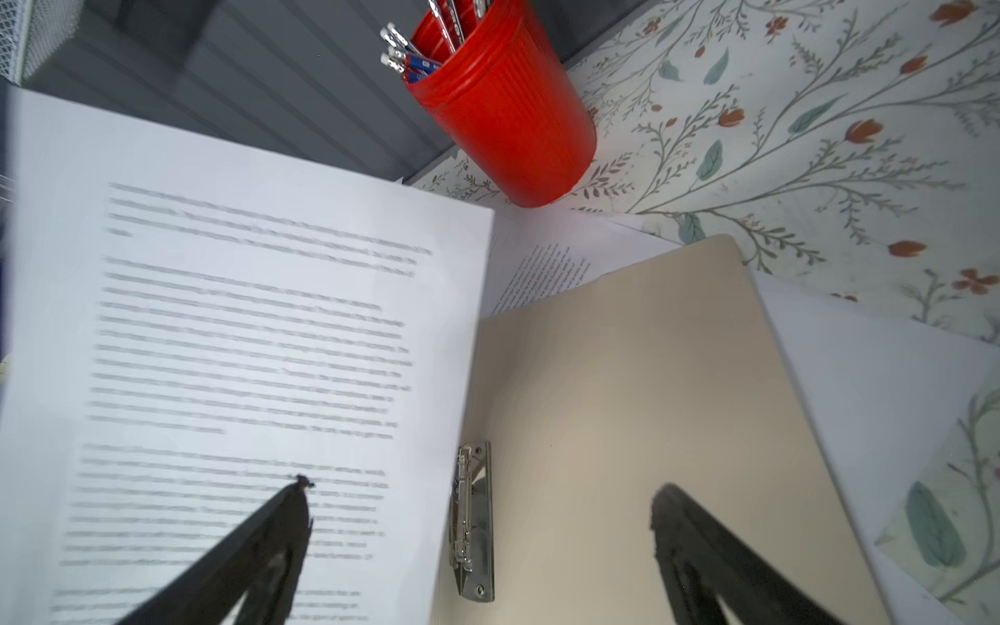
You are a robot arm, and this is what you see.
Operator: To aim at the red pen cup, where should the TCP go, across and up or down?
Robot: 1.8 cm right, 9.8 cm up
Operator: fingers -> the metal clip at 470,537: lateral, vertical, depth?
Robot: 0.7 cm left, 18.0 cm down, 10.2 cm forward
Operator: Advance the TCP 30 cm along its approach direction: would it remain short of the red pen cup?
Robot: nope
